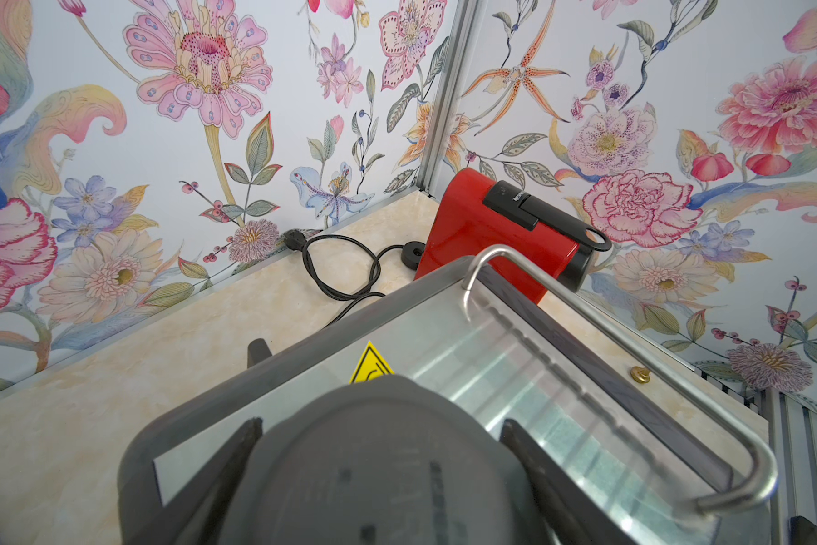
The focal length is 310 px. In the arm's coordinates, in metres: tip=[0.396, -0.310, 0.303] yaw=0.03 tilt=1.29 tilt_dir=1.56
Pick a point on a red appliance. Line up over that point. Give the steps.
Red appliance: at (488, 214)
Where the gripper would land: (374, 461)
Offset right in the image: about 0.157 m
Offset up in the image: about 0.302 m
Image right, in the arm's axes = (cos(yaw), sin(yaw)) = (cos(0.03), sin(0.03)) = (1.000, 0.030)
Image up, in the arm's axes = (-sin(yaw), cos(yaw)) = (-0.030, 1.000)
Move = offset right * image right + offset up * image up = 0.157 * (1.000, 0.030) + 0.302 * (-0.030, 1.000) = (0.148, 0.307) m
Goal = tip + move = (0.396, -0.310) + (0.148, 0.307) = (0.544, -0.003) m
Length of the move = sqrt(0.148^2 + 0.307^2) = 0.341 m
Lined up already (within 0.02 m)? 0.341 >= 0.02, so no
